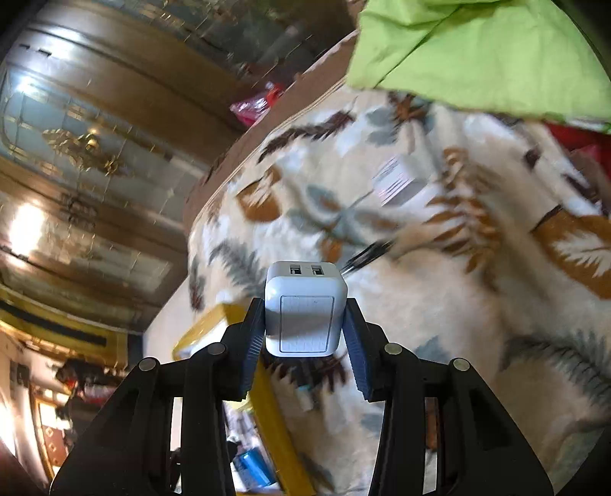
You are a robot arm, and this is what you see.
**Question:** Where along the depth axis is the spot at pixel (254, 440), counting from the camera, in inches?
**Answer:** 9.6 in or so.

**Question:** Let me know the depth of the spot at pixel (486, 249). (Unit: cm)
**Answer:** 15.8 cm.

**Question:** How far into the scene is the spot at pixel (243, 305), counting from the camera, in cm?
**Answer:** The camera is 35.1 cm from the spot at pixel (243, 305).

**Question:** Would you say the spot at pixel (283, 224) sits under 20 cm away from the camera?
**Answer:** no

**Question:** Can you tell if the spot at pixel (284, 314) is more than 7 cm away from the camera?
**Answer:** yes

